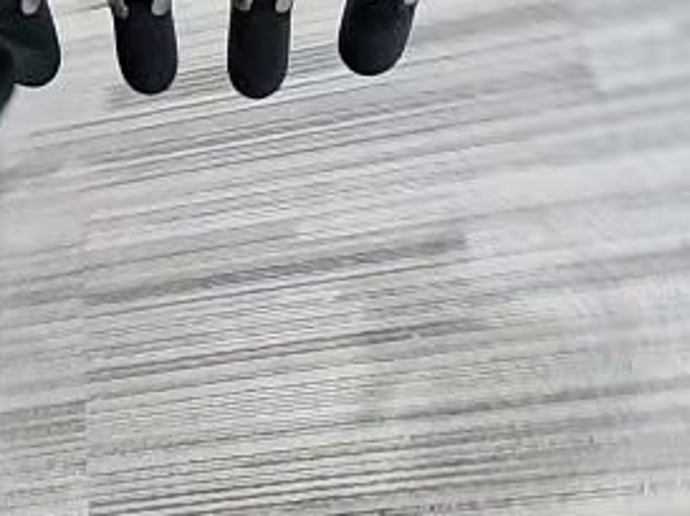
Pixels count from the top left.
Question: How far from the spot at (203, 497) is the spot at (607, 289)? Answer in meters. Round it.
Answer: 0.34m

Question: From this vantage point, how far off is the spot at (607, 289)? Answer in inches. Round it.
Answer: 25in

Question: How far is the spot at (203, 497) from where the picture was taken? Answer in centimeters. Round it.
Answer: 59cm

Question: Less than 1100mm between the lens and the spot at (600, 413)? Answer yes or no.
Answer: Yes

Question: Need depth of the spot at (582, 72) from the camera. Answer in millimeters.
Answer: 723mm

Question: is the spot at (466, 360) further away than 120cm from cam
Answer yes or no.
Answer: No

